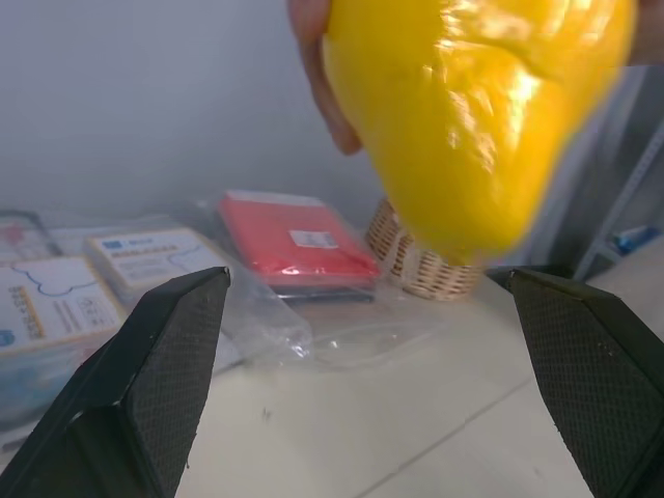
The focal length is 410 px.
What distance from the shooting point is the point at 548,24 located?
79 mm

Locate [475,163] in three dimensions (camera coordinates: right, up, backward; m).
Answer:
(0.027, 0.016, -0.076)

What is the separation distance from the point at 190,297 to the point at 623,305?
0.08m

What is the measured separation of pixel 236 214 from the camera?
0.53m

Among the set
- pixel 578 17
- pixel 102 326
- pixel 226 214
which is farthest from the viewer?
pixel 226 214

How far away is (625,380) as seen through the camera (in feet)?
0.21

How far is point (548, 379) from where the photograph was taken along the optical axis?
0.09m

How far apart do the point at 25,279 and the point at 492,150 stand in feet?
1.35

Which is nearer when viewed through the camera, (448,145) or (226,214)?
(448,145)

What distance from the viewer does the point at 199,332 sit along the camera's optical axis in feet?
0.27

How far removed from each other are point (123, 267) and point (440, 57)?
0.40 metres

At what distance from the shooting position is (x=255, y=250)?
47.0 cm

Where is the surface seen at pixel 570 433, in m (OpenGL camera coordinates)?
(0.046, -0.035, -0.078)

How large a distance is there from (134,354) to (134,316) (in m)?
0.01

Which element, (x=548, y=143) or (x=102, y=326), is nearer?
(x=548, y=143)

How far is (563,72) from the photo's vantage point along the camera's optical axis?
8.1cm

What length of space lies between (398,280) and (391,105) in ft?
1.75

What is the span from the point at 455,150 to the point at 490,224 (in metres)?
0.02

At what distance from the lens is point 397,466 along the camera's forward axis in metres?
0.34

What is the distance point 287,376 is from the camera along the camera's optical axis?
0.40m

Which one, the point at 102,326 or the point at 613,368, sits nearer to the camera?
the point at 613,368

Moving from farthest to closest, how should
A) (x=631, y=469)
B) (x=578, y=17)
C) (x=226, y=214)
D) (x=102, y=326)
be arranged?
1. (x=226, y=214)
2. (x=102, y=326)
3. (x=578, y=17)
4. (x=631, y=469)

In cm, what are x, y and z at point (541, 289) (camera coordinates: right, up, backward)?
(4.5, -0.9, -8.8)
